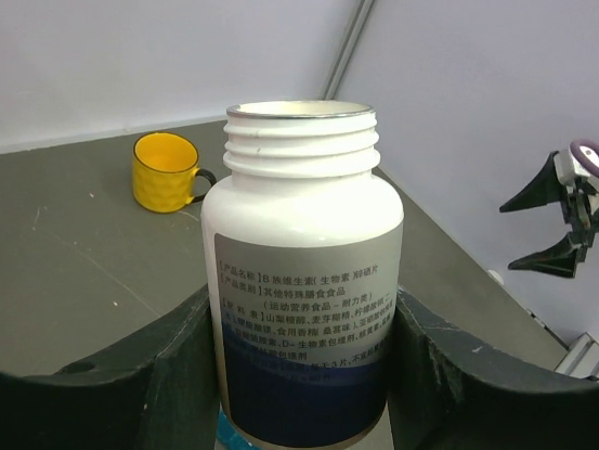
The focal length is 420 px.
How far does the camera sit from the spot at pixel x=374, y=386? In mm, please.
Depth: 109 millimeters.

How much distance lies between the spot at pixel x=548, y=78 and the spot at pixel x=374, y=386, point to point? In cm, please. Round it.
Around 73 centimeters, point to point.

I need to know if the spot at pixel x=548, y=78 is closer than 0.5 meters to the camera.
no

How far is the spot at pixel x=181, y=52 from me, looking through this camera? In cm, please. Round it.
It's roughly 72 centimeters from the lens.

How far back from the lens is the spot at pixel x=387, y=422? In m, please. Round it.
0.52 meters or so.

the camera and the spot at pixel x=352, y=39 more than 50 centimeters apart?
yes

